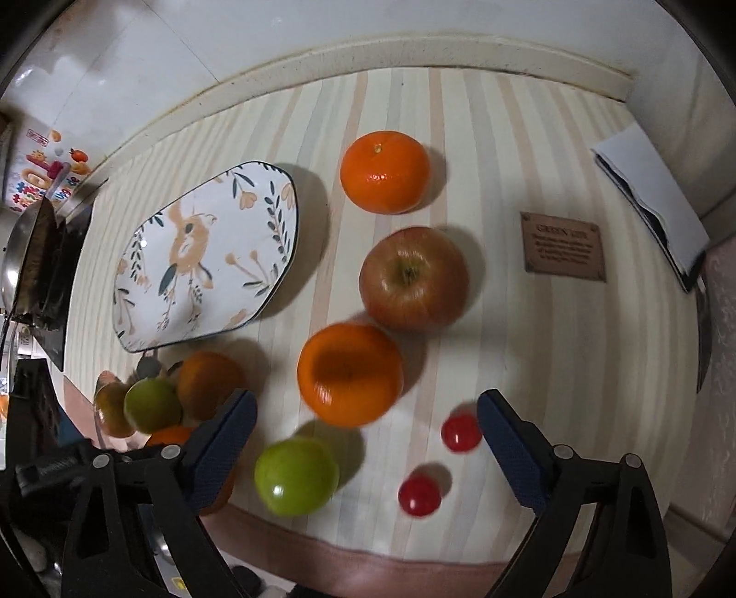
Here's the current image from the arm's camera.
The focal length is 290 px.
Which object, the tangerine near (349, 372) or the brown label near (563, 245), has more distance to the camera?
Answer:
the brown label
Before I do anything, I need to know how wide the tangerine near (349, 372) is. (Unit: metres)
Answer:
0.060 m
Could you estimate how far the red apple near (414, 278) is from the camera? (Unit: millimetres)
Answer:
134 mm
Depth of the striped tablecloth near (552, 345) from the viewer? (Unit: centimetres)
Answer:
16.3 cm
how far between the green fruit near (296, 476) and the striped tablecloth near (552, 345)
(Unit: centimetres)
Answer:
18.3 cm
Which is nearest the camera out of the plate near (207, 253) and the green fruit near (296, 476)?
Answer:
the green fruit
